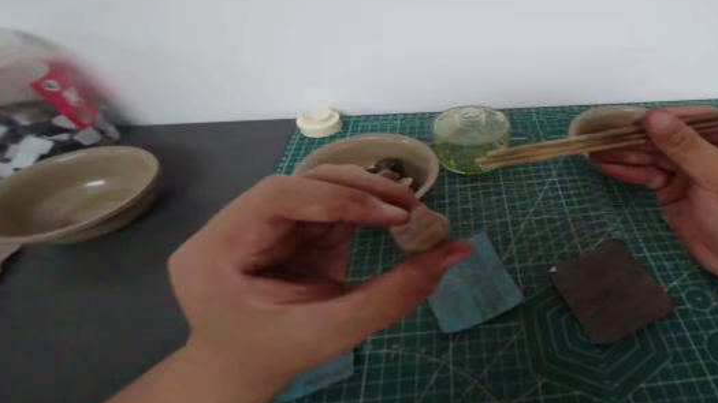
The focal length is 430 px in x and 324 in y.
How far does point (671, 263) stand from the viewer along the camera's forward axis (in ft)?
0.922

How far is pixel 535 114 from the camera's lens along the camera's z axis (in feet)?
1.401

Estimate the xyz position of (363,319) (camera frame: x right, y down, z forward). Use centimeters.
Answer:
(0.5, 5.3, 17.2)

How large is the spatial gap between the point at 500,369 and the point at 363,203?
0.638 ft

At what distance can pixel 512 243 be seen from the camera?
32.9 centimetres

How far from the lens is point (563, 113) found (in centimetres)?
41.9

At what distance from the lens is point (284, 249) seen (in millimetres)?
183

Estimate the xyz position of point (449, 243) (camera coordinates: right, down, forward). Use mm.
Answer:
(33, 21, 163)

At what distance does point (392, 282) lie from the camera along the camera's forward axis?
6.54 inches

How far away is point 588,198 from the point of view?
0.337m

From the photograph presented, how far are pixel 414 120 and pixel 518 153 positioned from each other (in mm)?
254

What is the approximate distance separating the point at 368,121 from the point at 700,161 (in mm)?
351

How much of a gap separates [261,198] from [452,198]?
0.238m

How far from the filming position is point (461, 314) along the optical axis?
0.303 meters

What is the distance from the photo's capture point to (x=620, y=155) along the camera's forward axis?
0.210 meters

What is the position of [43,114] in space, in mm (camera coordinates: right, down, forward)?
(-280, -118, 503)
